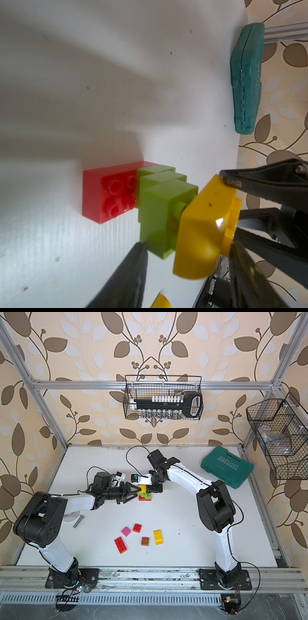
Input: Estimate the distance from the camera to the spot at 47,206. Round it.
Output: I'd say 0.12 m.
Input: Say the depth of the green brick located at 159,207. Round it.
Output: Around 0.09 m.
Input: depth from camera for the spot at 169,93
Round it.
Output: 0.20 m, roughly.
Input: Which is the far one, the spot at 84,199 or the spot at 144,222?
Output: The spot at 84,199, by depth.
